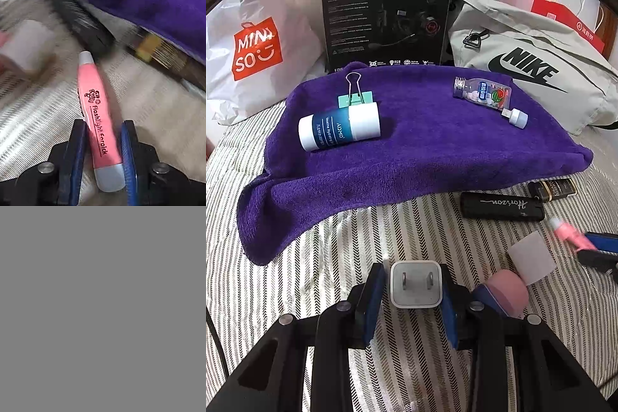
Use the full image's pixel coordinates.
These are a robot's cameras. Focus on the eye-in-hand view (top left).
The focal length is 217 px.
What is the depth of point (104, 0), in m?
0.162
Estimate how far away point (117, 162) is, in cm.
10.6
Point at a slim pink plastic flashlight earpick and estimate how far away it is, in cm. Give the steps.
Pixel: (99, 114)
Endpoints: (87, 124), (111, 118)
Size in the image = sqrt((111 - 87)^2 + (124 - 118)^2) = 25 px
True size: about 1.4 cm
Distance = focal length * true size / size in the image = 217 * 1.4 / 25 = 12.2 cm
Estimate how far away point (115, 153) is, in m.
0.108
